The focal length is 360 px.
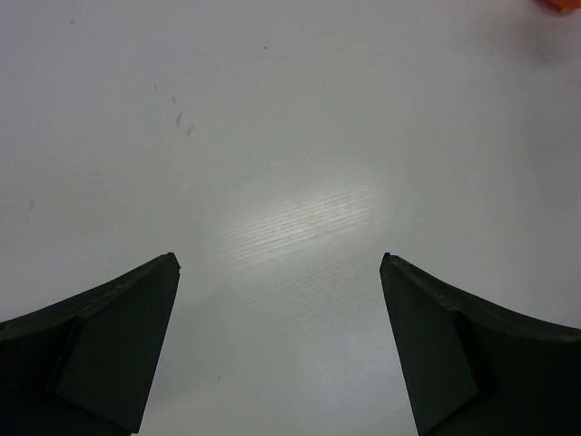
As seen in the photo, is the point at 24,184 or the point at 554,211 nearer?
the point at 24,184

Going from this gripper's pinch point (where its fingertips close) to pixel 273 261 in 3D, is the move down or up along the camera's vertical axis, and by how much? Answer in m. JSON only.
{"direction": "down", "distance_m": 0.028}

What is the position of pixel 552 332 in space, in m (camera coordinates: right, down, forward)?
(0.047, 0.021, 0.064)

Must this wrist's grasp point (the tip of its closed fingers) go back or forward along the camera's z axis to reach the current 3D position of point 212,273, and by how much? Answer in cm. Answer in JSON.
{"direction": "forward", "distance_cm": 22.1}

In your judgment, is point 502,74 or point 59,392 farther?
point 502,74

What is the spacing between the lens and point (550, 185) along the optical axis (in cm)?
53.0

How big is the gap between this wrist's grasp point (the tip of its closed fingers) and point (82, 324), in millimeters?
79

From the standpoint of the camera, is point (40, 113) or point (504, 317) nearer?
point (504, 317)

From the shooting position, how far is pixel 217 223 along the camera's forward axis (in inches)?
14.91

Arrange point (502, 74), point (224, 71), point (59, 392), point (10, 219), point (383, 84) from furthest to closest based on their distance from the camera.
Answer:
point (502, 74)
point (383, 84)
point (224, 71)
point (10, 219)
point (59, 392)

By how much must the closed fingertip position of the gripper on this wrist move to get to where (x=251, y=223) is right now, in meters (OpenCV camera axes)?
(-0.040, -0.013, 0.240)

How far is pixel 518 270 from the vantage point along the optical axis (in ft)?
1.601

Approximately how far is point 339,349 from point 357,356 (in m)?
0.023

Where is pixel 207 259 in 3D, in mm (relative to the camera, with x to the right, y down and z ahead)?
(-90, 43, 370)

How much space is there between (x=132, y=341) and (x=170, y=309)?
0.111 ft

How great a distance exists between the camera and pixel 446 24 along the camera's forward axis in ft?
1.696

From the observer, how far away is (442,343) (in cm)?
8.9

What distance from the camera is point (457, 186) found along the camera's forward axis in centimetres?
47.8

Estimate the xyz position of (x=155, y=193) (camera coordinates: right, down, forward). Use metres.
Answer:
(-0.142, -0.025, 0.365)

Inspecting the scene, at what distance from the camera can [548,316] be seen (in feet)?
1.607

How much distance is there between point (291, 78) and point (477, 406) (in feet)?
1.364

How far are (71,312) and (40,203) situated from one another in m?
0.313

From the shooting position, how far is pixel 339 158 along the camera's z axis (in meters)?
0.433

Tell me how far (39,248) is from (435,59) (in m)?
0.534

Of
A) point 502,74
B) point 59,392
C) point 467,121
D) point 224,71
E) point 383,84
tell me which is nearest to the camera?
point 59,392

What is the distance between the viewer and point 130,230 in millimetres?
353

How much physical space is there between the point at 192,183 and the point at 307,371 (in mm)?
237
